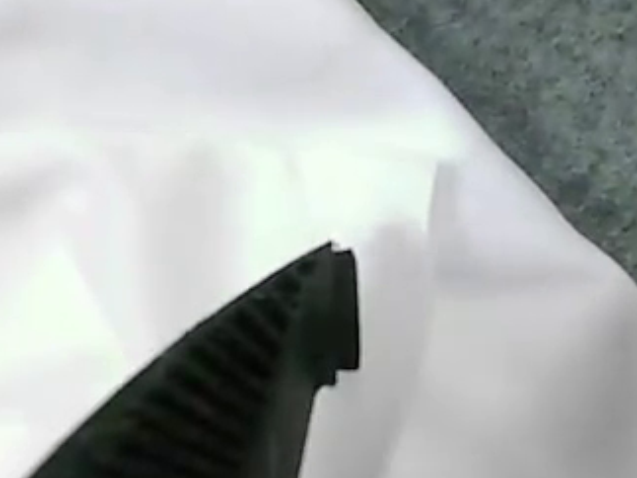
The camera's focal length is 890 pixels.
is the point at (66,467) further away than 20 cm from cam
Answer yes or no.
no

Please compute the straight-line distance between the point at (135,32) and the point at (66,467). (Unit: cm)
8.5 cm

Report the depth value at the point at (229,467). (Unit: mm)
93 mm

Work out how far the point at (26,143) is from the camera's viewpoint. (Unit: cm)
16.1 cm

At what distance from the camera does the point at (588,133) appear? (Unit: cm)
16.6 cm

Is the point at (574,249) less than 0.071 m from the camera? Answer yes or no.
no

